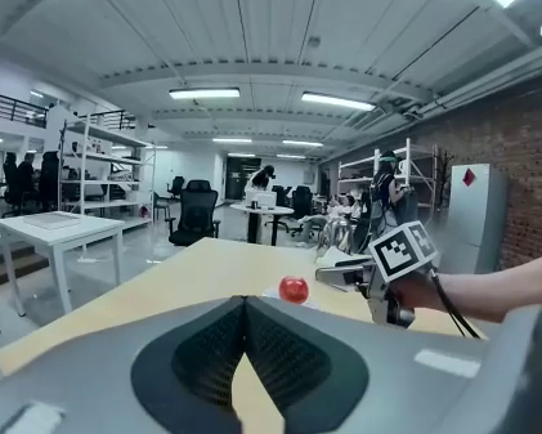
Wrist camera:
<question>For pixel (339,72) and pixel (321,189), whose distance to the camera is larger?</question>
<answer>Pixel (321,189).</answer>
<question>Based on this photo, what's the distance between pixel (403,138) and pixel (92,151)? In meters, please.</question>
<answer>5.74 m.</answer>
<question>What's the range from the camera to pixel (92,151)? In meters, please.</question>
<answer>2.11 m.</answer>
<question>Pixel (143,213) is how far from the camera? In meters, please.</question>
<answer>3.97 m.</answer>
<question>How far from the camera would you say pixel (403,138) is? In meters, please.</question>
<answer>3.57 m.</answer>
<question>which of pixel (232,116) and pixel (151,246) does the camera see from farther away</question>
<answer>Pixel (232,116).</answer>
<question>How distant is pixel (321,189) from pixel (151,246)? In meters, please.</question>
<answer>4.26 m.</answer>
